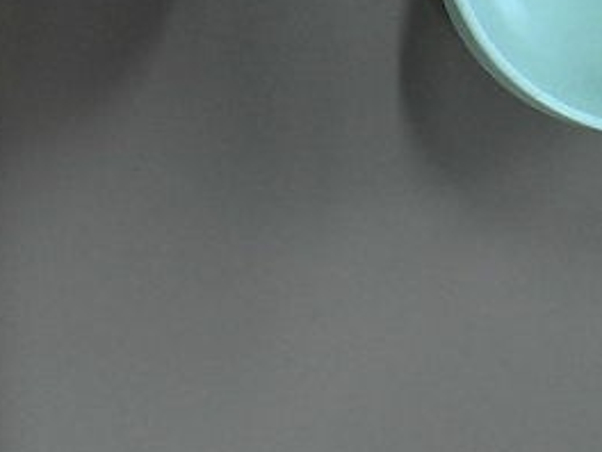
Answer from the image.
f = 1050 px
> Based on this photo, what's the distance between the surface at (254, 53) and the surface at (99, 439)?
Approx. 14.4 centimeters
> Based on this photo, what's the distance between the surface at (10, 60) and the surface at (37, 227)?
Approx. 5.8 centimeters
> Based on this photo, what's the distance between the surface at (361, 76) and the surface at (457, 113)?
Approx. 3.5 centimeters
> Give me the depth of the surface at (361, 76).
Approx. 37.4 centimeters
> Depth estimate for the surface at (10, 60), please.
Approx. 35.5 centimeters
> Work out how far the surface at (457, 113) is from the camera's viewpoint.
Approx. 37.9 centimeters
